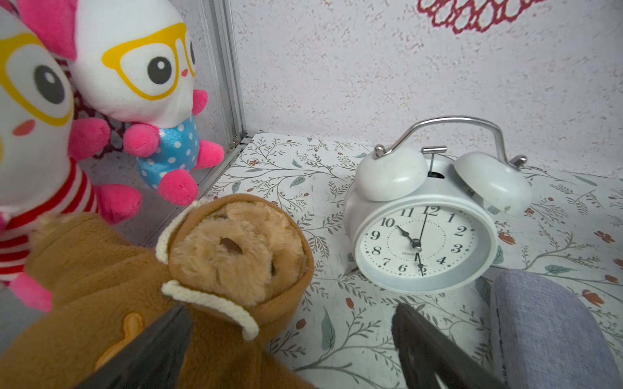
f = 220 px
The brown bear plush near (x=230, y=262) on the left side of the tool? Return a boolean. true
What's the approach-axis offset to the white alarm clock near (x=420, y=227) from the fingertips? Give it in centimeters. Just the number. 7
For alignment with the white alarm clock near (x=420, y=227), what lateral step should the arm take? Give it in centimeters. right: 9
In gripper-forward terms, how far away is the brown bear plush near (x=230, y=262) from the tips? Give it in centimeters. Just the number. 4
